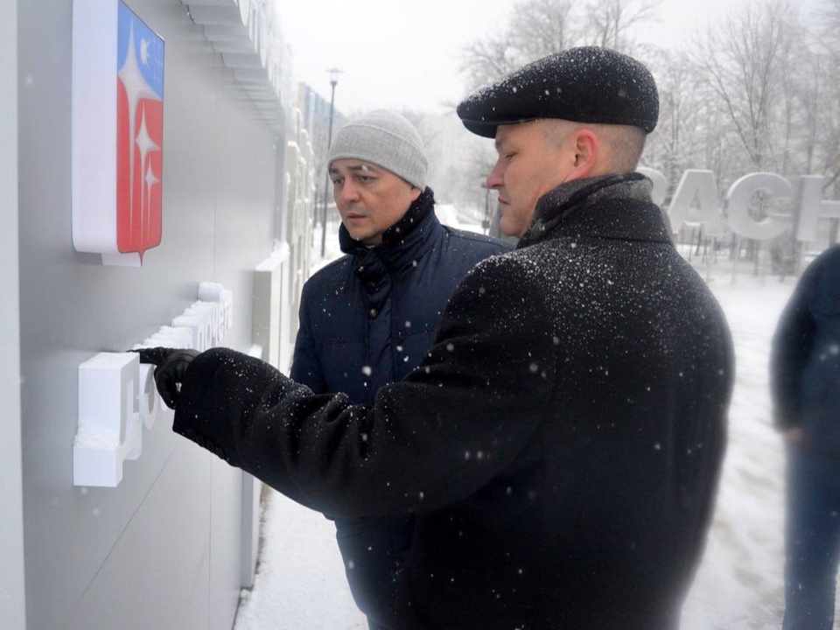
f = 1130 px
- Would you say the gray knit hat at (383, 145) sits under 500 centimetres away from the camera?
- yes
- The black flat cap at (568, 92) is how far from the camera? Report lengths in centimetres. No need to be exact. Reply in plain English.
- The camera is separated from the black flat cap at (568, 92) by 166 centimetres.
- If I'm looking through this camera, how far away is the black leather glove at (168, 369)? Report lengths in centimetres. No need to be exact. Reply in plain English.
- The distance from the camera to the black leather glove at (168, 369) is 167 centimetres.
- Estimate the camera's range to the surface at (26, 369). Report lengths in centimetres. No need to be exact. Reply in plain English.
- From where the picture was taken, the surface at (26, 369) is about 139 centimetres away.
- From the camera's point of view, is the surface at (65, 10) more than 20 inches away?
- yes
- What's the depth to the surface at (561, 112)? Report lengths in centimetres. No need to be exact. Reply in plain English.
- From the lens, the surface at (561, 112) is about 166 centimetres away.
